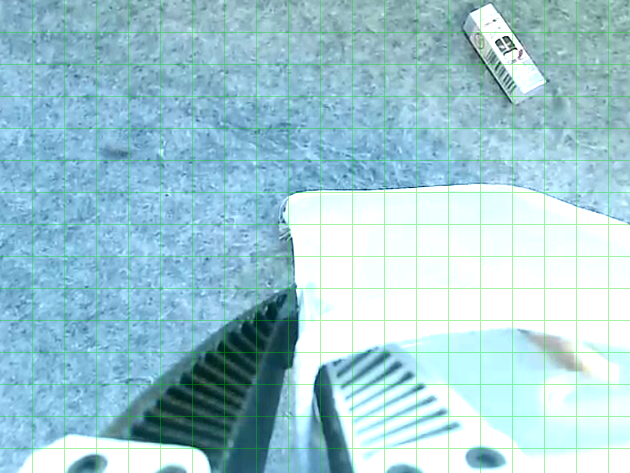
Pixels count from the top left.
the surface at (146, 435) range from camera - 0.087 m.
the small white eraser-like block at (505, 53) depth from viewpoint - 0.290 m.
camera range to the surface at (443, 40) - 0.307 m.
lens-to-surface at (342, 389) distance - 0.100 m.
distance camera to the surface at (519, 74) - 0.287 m.
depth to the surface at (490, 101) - 0.298 m.
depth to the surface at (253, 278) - 0.279 m.
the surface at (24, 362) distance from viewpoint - 0.274 m.
